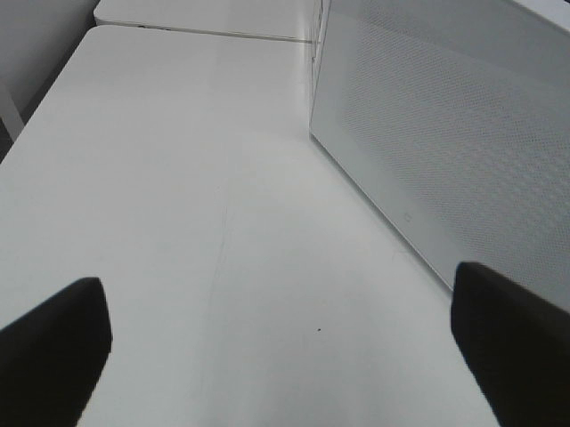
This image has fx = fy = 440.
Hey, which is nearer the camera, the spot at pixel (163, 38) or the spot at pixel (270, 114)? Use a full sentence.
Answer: Measured from the camera, the closer of the spot at pixel (163, 38) and the spot at pixel (270, 114) is the spot at pixel (270, 114).
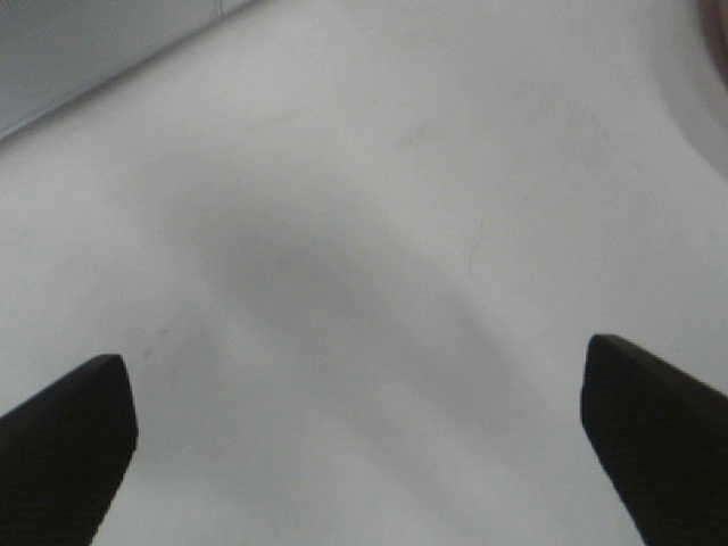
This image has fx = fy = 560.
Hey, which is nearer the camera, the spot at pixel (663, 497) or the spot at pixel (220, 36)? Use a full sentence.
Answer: Measured from the camera, the closer of the spot at pixel (663, 497) and the spot at pixel (220, 36) is the spot at pixel (663, 497).
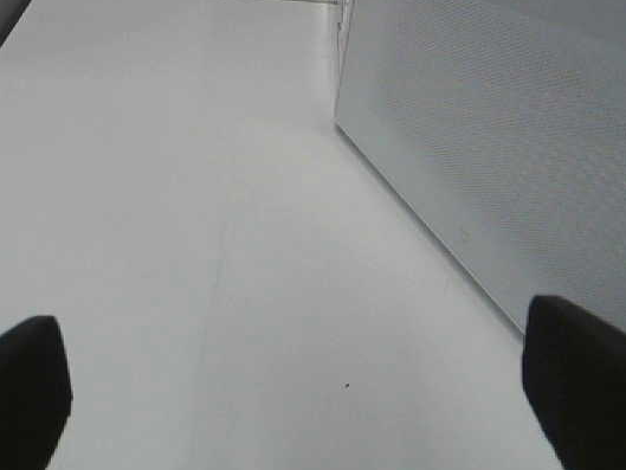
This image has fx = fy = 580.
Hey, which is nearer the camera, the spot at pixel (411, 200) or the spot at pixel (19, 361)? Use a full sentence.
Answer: Measured from the camera, the closer of the spot at pixel (411, 200) and the spot at pixel (19, 361) is the spot at pixel (19, 361).
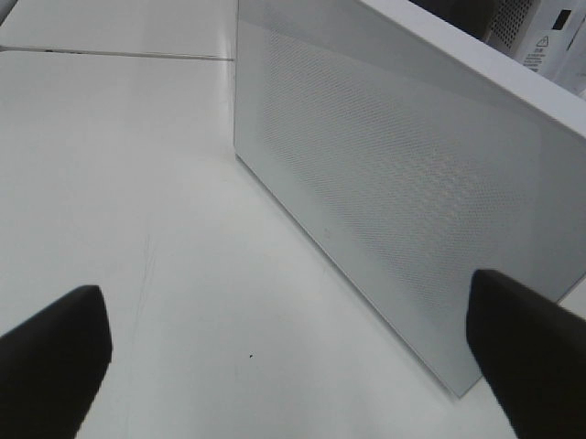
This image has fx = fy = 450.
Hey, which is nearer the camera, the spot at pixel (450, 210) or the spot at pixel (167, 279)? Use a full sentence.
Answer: Measured from the camera, the closer of the spot at pixel (450, 210) and the spot at pixel (167, 279) is the spot at pixel (450, 210).
